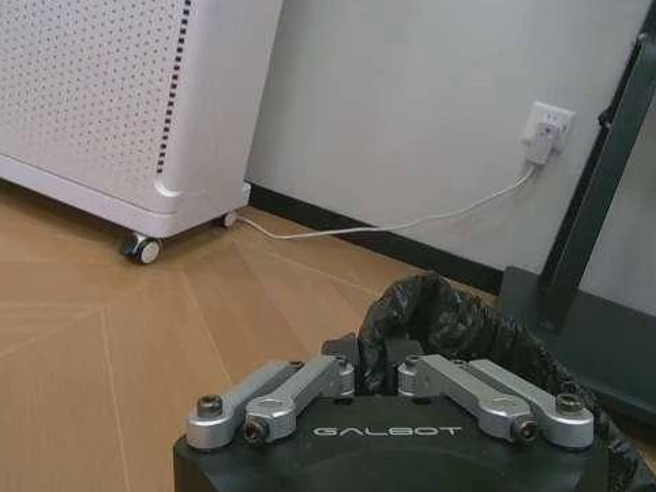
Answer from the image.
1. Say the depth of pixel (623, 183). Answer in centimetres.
108.2 cm.
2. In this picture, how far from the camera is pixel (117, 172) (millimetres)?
Depth: 902 mm.
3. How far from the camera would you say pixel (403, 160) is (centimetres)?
Depth: 122.5 cm.
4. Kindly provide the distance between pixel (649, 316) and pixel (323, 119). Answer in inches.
approx 32.3 in
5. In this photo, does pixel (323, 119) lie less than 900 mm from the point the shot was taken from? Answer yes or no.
No.
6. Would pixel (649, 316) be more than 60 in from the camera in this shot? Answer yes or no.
No.
